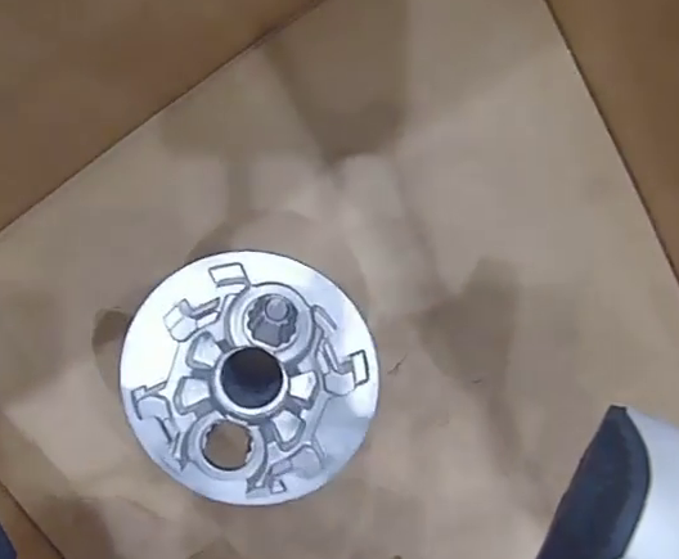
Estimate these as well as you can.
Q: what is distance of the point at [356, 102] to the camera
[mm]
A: 187 millimeters
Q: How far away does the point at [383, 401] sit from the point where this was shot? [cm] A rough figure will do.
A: 20 centimeters
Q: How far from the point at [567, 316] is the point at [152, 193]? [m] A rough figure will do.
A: 0.13 meters
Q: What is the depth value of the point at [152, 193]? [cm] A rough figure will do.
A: 19 centimeters
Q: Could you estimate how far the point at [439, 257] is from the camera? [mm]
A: 193 millimeters
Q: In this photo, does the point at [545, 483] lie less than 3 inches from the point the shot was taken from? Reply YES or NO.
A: NO
